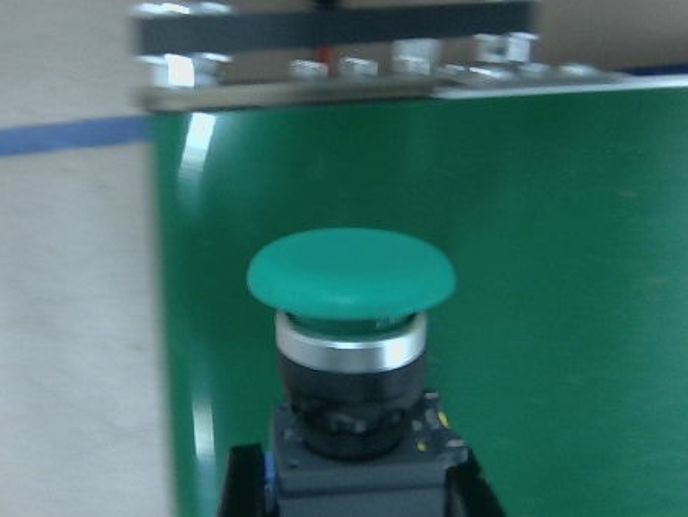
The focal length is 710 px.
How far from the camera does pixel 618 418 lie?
234mm

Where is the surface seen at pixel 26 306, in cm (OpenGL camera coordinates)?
(-12.0, -1.8, -26.1)

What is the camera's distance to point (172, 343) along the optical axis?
20.3 centimetres

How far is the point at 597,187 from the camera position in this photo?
0.209 meters

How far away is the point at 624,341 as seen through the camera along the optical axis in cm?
22.6

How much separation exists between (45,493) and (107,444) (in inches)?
1.34

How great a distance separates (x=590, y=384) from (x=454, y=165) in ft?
0.279

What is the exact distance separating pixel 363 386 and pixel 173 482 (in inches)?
4.25

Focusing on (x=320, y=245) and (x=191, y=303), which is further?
(x=191, y=303)

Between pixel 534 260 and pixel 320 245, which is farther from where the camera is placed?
pixel 534 260

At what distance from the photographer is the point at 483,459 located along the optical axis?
9.02 inches

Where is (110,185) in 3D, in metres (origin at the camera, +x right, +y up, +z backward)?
(-0.085, 0.026, -0.253)

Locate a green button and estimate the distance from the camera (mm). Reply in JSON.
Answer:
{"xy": [352, 323], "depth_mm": 139}

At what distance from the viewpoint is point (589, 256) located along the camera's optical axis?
0.215m

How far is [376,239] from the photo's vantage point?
0.161 metres

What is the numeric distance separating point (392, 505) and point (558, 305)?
0.331ft

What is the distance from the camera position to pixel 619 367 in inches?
9.00

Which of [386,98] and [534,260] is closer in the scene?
[386,98]
